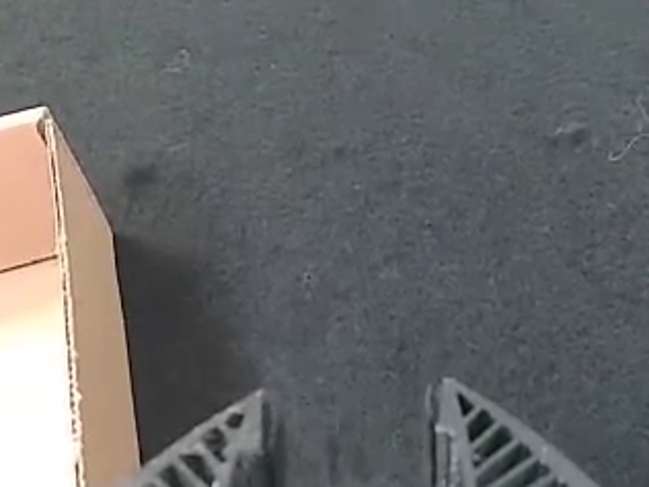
Q: how much further is the spot at pixel [157, 200] than the spot at pixel [278, 399] from the cam
Measure in centimetres. Use a full sentence.
A: Relative to the spot at pixel [278, 399], the spot at pixel [157, 200] is further back by 5.1 cm.
Q: how much further is the spot at pixel [214, 134] than the spot at pixel [553, 251] from the cam
Measure in centimetres. Use a full sentence.
A: Relative to the spot at pixel [553, 251], the spot at pixel [214, 134] is further back by 5.2 cm.
Q: How far do you reckon the spot at pixel [214, 134] is from the spot at pixel [339, 200] in centimetres? Use a full sentence.
A: The estimated distance from the spot at pixel [339, 200] to the spot at pixel [214, 134] is 5.2 cm.
Q: From this vantage point, how far off is the spot at pixel [339, 200] in centimetres? Use a full sentence.
A: The distance from the camera to the spot at pixel [339, 200] is 26.7 cm.
